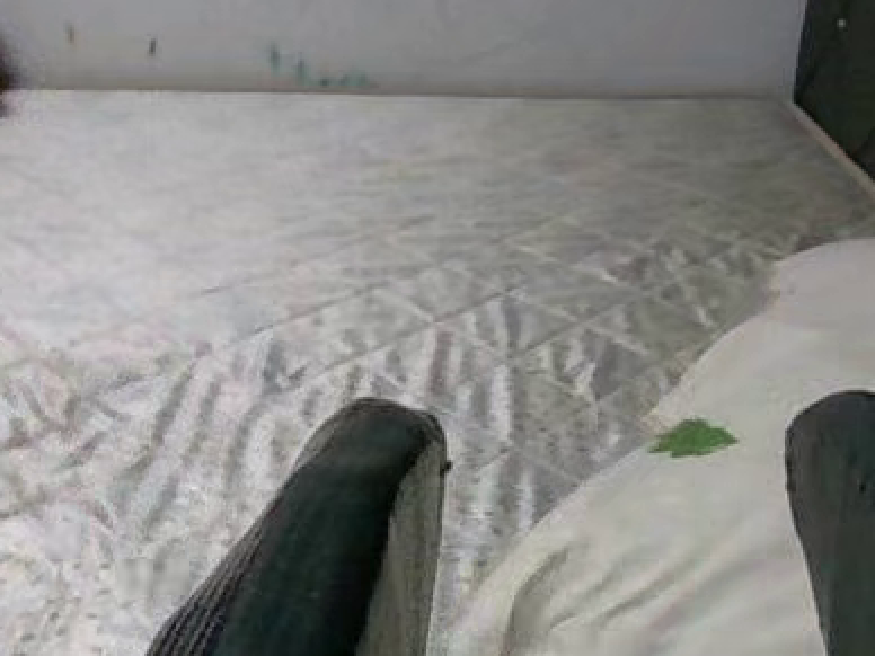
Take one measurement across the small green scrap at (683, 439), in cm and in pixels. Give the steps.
Actual size ≈ 4.1 cm
Edges: (656, 445), (726, 431)
Apparent size = sqrt((726 - 656)^2 + (445 - 431)^2) = 71 px
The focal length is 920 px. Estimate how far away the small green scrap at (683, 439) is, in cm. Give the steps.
Distance from the camera = focal length * actual size / apparent size = 920 * 4.1 / 71 = 53.1 cm
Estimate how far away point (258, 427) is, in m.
0.740
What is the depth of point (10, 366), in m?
0.799
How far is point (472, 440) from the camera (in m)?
0.737
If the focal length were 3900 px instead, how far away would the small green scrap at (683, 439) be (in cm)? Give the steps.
Distance from the camera = focal length * actual size / apparent size = 3900 * 4.1 / 71 = 225.2 cm
